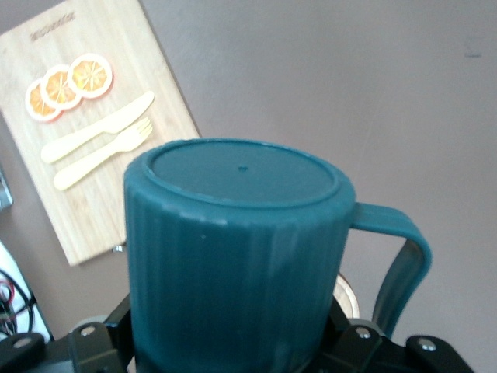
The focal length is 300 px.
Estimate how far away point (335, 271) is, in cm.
9.7
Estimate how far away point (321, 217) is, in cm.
8.2
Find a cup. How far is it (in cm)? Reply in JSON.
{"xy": [238, 224], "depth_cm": 7.4}
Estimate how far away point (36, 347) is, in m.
0.101
